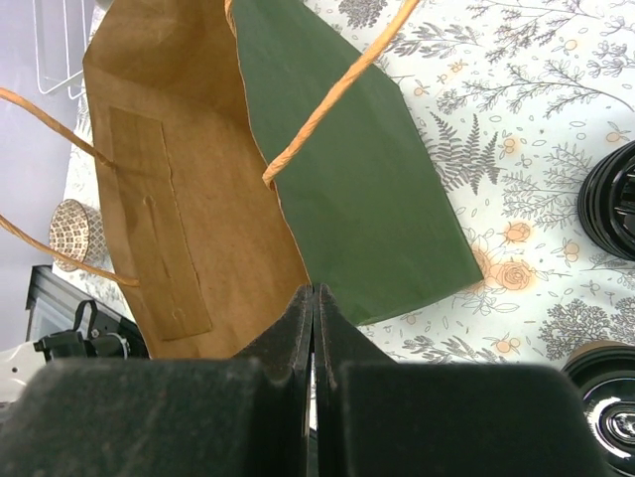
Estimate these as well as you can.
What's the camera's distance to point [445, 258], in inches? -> Its depth is about 11.9 inches.
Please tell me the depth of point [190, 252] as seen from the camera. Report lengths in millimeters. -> About 247 millimeters from the camera.
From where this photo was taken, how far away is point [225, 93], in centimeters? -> Point [225, 93] sits about 29.2 centimeters away.
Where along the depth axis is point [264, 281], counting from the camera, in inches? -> 10.7 inches, roughly.
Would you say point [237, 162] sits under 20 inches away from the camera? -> Yes
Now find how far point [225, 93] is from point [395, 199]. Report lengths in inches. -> My estimate is 5.9 inches.
